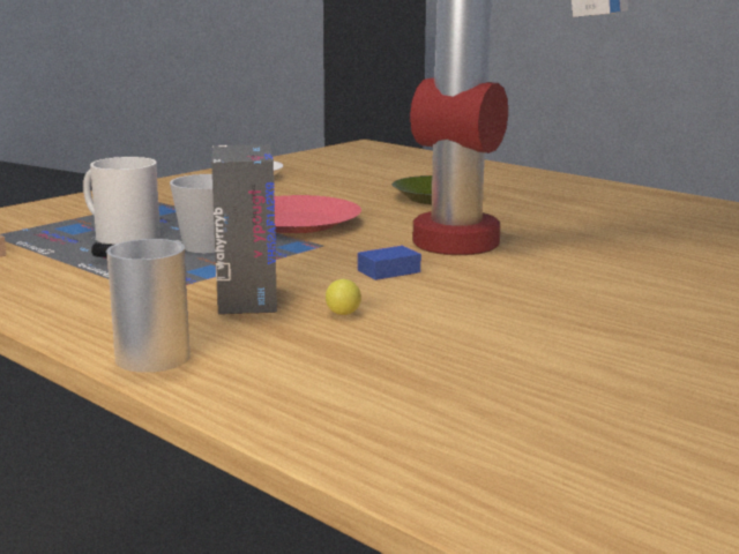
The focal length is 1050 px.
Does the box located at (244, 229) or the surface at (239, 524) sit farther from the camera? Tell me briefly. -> Looks like the surface at (239, 524).
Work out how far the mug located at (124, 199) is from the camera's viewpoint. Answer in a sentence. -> The depth is 1.41 m.
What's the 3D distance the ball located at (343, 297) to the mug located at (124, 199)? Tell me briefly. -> About 0.42 m apart.
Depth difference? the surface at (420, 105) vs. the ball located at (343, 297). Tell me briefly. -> Around 0.23 m, I think.
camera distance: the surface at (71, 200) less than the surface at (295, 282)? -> No
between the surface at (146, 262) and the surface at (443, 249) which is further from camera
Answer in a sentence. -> I think the surface at (443, 249).
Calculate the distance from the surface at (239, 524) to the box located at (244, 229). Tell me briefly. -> Close to 1.27 m.
